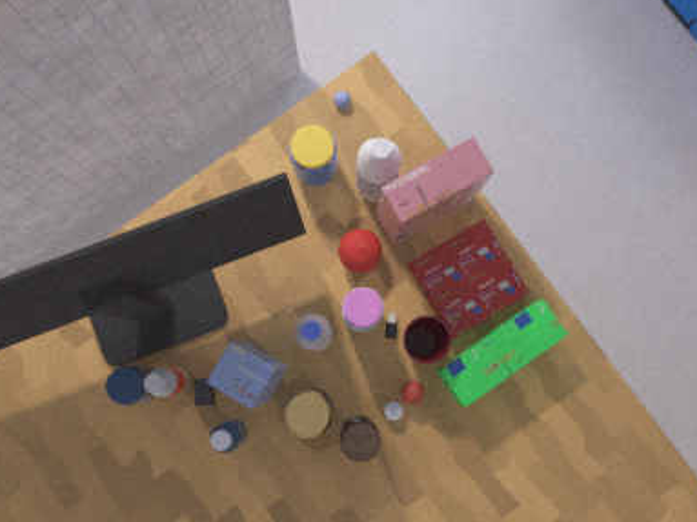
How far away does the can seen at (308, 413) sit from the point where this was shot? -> 110.8 cm.
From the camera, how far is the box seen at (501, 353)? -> 116.3 cm.
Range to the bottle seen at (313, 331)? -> 109.3 cm.
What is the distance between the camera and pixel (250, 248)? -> 110.5 cm.
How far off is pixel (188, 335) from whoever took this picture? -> 122.5 cm.
